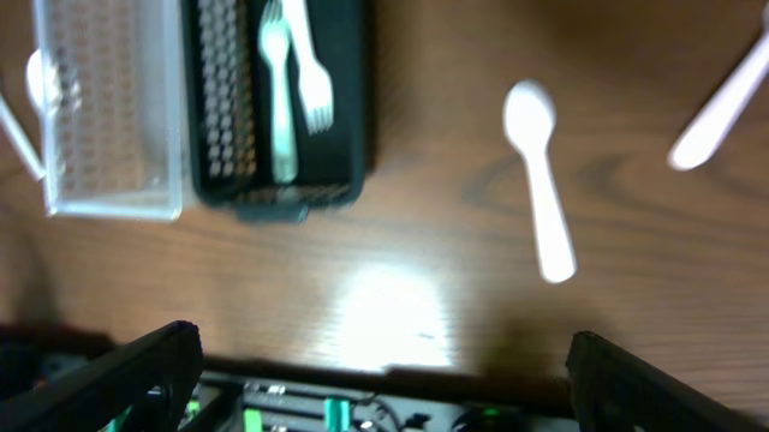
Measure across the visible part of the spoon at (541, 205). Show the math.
True span ~ 16.2 cm
Opposite edges: (525, 80), (552, 283)
Span in the image = sqrt((552 - 525)**2 + (283 - 80)**2) = 205 px
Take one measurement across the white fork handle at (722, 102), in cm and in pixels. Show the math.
True span ~ 2.2 cm
Opposite edges: (713, 95), (739, 115)
Span in the image = sqrt((739 - 713)**2 + (115 - 95)**2) = 33 px
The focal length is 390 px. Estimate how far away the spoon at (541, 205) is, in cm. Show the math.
Distance from the camera = focal length * true span / span in the image = 390 * 16.2 / 205 = 30.8 cm
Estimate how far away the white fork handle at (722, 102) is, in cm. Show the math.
Distance from the camera = focal length * true span / span in the image = 390 * 2.2 / 33 = 26.0 cm
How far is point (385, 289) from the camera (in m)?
0.347
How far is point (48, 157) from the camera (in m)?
0.307
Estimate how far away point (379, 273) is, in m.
0.347
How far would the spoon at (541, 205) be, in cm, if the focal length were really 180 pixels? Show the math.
Distance from the camera = focal length * true span / span in the image = 180 * 16.2 / 205 = 14.2 cm
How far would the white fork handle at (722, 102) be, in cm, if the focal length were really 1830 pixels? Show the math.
Distance from the camera = focal length * true span / span in the image = 1830 * 2.2 / 33 = 122.0 cm
